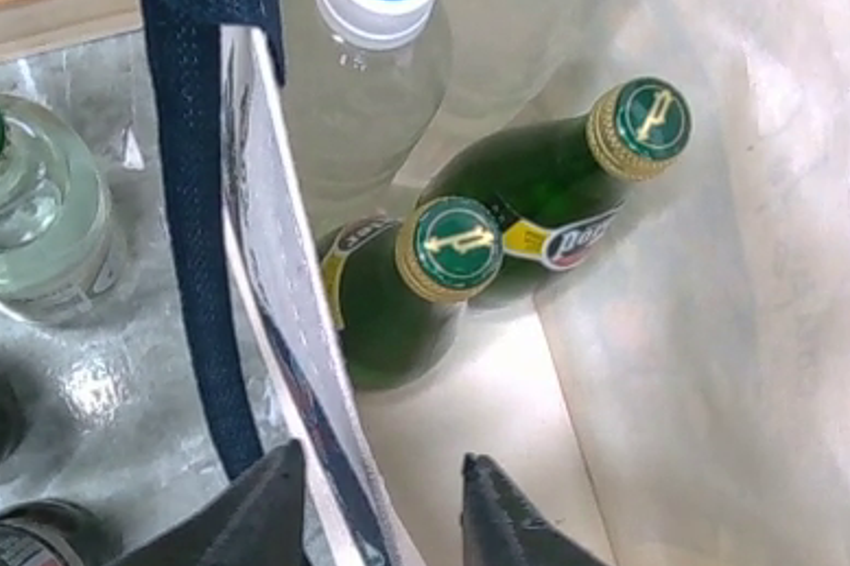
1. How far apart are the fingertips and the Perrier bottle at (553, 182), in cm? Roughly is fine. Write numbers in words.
sixteen centimetres
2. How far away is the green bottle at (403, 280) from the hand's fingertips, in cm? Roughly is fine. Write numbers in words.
eleven centimetres
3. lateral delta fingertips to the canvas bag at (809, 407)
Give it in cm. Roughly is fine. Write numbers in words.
right thirteen centimetres
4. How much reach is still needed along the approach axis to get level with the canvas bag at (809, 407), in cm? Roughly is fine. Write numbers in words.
nine centimetres
